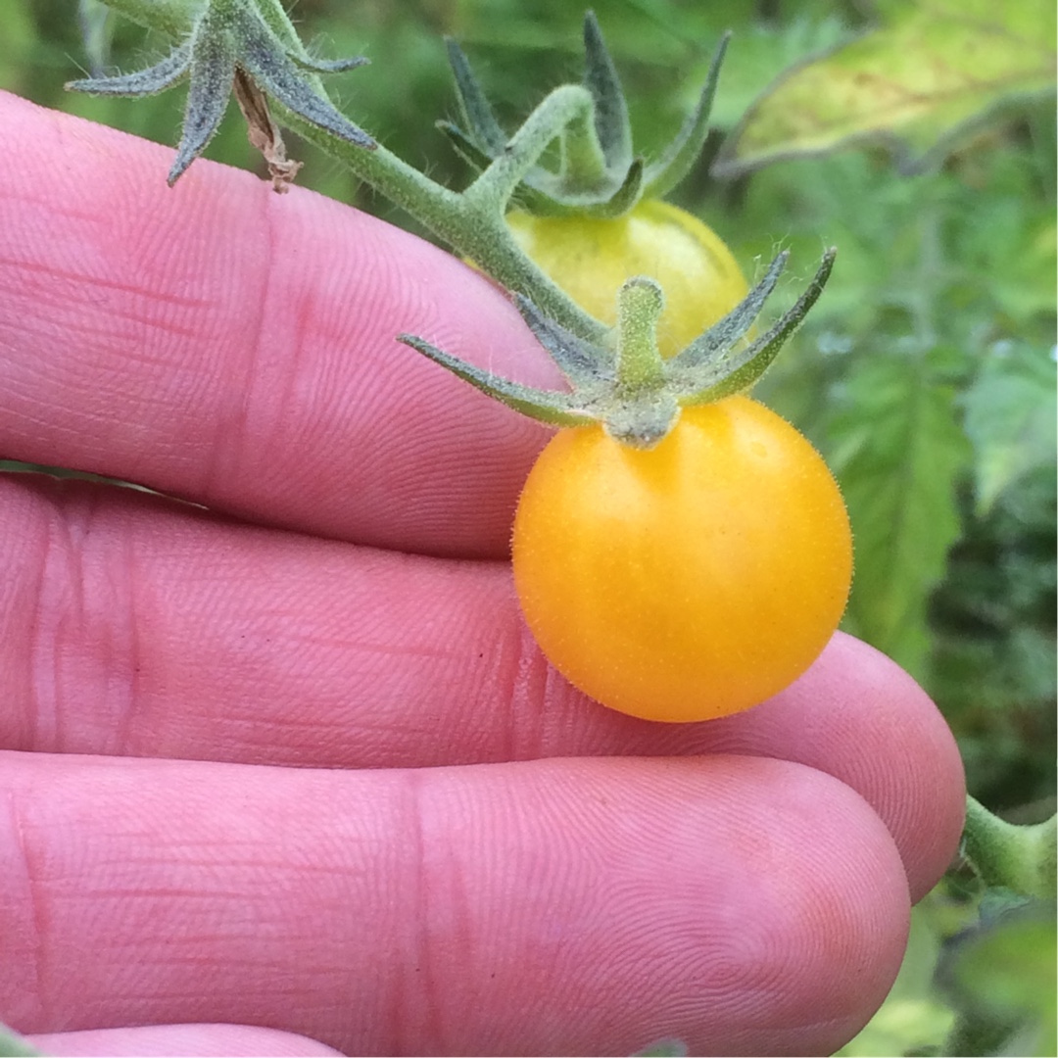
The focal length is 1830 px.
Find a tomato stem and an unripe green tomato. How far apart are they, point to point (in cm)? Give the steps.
Tomato stem: at (639, 335), depth ~ 11.7 cm
Unripe green tomato: at (638, 254), depth ~ 13.2 cm
Offset across the image ~ 0.7 cm
Depth offset = 13.2 - 11.7 = 1.5 cm
Straight-line distance = sqrt(offset across the image**2 + depth offset**2) = sqrt(0.7**2 + 1.5**2) = 1.7 cm
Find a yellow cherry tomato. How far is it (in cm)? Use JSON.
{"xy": [685, 560], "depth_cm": 11.4}
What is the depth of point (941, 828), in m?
0.14
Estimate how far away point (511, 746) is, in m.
0.14
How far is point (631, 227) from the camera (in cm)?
13.3
